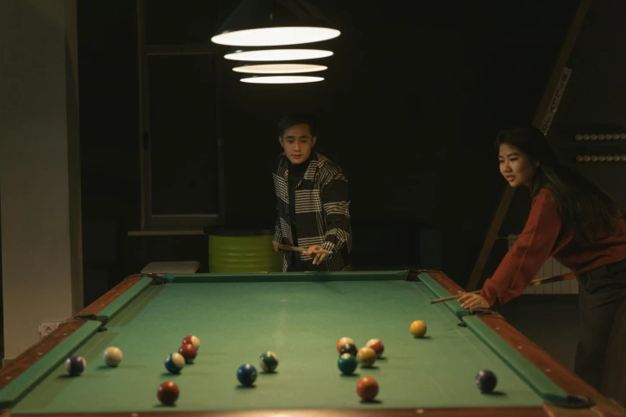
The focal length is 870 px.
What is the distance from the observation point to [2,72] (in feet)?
16.4

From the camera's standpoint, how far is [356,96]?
7.01 m

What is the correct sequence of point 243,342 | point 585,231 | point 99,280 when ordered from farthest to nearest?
1. point 99,280
2. point 585,231
3. point 243,342

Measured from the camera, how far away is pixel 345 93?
701 cm

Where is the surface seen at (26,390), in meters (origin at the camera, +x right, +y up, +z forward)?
(-0.70, -0.45, 2.14)

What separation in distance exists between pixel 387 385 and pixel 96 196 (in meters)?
5.19

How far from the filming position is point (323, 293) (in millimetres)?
3595

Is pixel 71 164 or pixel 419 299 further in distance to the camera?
pixel 71 164

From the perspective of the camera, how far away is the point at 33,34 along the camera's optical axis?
16.4 ft

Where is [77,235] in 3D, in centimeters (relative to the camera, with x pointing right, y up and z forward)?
(-141, -16, 521)

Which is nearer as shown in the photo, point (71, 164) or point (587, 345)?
point (587, 345)

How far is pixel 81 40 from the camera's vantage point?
6.87 metres

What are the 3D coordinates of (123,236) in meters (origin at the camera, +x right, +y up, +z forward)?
(-1.52, -0.22, 6.99)

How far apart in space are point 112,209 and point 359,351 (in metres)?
4.94

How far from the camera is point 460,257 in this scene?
7186 mm

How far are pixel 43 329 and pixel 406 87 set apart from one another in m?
3.48

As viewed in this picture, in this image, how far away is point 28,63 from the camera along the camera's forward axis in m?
5.00

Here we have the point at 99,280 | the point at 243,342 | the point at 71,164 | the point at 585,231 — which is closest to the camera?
the point at 243,342

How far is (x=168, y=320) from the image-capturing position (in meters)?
3.05

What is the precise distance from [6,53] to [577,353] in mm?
3516

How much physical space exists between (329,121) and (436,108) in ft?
2.91

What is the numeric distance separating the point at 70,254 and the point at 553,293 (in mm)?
4076

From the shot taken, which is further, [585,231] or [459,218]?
[459,218]
